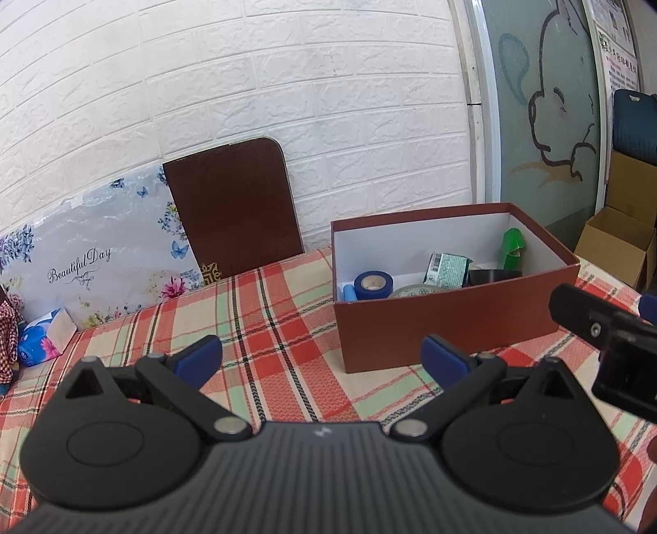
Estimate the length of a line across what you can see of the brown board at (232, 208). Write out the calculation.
Real size ≈ 21.0 cm
Edge pixels: (182, 225), (291, 189)
Apparent size = √((291 - 182)² + (225 - 189)²) = 115 px
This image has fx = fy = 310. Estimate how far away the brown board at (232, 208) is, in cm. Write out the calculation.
Distance from the camera = focal length · real size / apparent size = 310 · 21.0 / 115 = 56.6 cm
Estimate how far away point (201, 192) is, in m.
0.502
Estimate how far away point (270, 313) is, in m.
0.447
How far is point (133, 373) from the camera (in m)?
0.080
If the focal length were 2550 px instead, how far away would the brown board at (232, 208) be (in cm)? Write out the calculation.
Distance from the camera = focal length · real size / apparent size = 2550 · 21.0 / 115 = 465.7 cm
